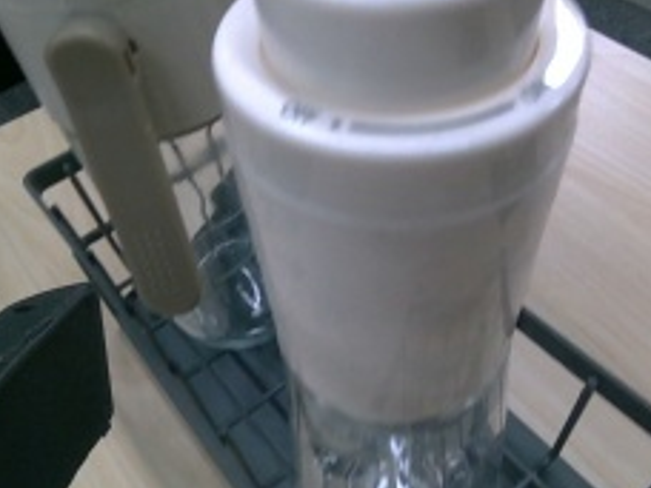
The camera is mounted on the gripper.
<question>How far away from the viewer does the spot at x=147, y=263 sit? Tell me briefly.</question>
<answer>The distance from the camera to the spot at x=147, y=263 is 143 millimeters.</answer>
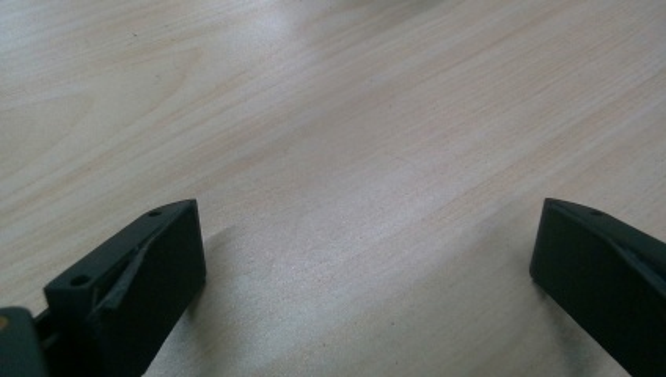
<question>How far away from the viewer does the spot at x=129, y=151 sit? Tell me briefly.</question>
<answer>The distance from the camera to the spot at x=129, y=151 is 117 millimeters.</answer>
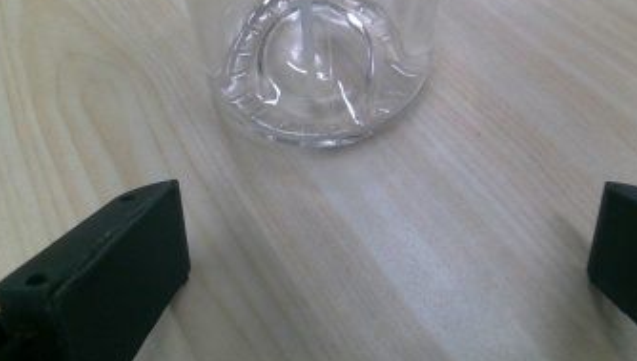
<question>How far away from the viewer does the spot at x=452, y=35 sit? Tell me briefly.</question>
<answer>The distance from the camera to the spot at x=452, y=35 is 125 millimeters.</answer>
